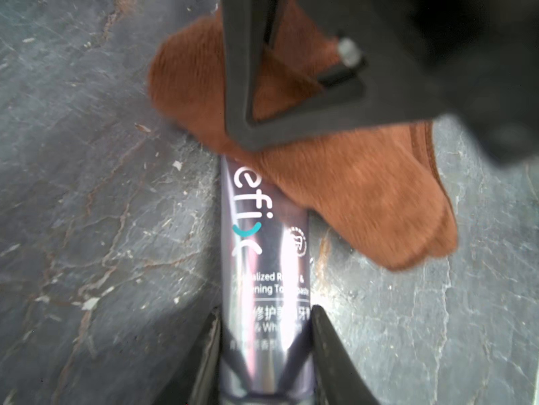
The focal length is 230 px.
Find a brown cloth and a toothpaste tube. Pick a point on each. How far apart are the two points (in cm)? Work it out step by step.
Brown cloth: at (359, 197), depth ≈ 9.9 cm
Toothpaste tube: at (265, 242), depth ≈ 8.8 cm
Difference across the image ≈ 4.4 cm
Depth difference = 9.9 - 8.8 = 1.1 cm
Straight-line distance = √(difference across the image² + depth difference²) = √(4.4² + 1.1²) = 4.5 cm
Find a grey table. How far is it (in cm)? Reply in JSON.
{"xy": [61, 210], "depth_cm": 9.4}
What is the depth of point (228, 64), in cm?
7.5
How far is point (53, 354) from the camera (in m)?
0.080
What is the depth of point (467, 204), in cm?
16.8
